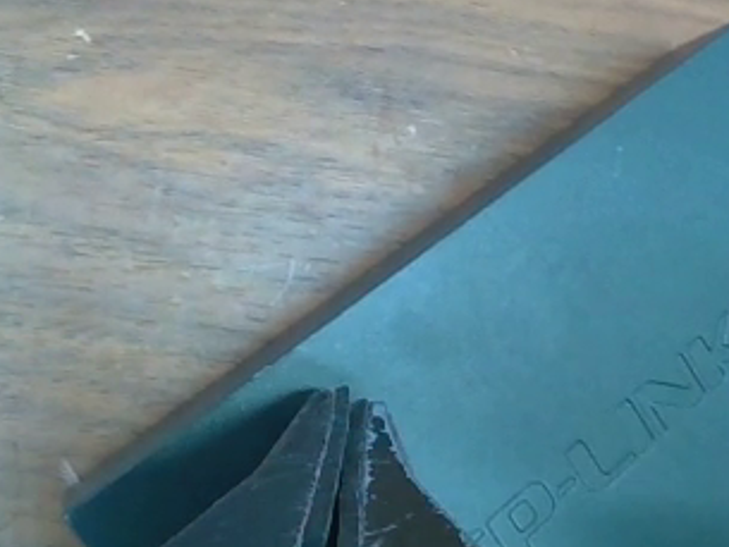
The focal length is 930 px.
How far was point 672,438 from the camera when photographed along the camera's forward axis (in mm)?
171

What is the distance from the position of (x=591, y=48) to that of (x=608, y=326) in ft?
0.221

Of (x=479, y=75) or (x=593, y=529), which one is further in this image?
(x=479, y=75)

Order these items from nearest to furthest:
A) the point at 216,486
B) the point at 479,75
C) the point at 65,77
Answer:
the point at 216,486
the point at 65,77
the point at 479,75

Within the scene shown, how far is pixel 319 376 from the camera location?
0.155 meters

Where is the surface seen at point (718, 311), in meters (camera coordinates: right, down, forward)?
(0.068, 0.007, 0.176)

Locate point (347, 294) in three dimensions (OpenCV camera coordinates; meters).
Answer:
(-0.003, 0.004, 0.169)

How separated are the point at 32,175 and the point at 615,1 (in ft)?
0.419

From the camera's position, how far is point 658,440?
0.170 m

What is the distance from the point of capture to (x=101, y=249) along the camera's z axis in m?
0.169

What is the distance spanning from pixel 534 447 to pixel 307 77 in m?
0.082

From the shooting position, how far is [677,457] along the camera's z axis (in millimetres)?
171

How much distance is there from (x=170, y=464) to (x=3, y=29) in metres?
0.083

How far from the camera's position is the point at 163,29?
0.574 ft

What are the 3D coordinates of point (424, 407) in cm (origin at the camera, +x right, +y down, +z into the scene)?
(1.0, 2.3, 15.8)

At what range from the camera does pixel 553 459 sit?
0.164m

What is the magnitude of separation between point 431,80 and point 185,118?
0.166 ft

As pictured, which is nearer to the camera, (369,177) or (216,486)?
(216,486)

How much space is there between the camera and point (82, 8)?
0.171 metres

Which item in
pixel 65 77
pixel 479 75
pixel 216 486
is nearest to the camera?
pixel 216 486

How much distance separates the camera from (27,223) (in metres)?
0.166

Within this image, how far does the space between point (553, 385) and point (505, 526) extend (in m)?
0.026
